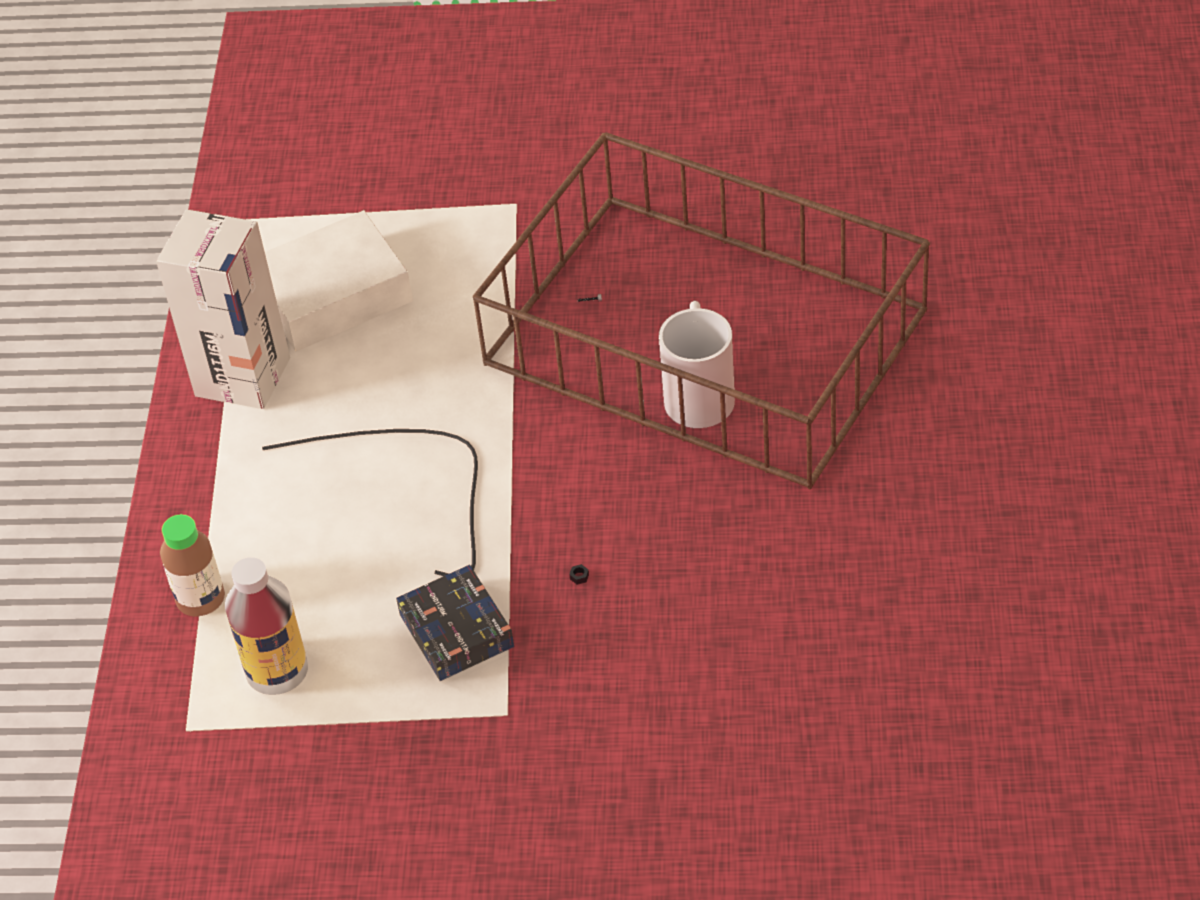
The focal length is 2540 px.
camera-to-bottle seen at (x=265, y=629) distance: 2.21 meters
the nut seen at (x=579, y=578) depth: 2.34 meters
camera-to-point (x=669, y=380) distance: 2.42 meters
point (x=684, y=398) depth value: 2.43 meters
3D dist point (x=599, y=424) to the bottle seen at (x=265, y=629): 0.43 meters
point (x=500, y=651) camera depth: 2.29 meters
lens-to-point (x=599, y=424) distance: 2.47 meters
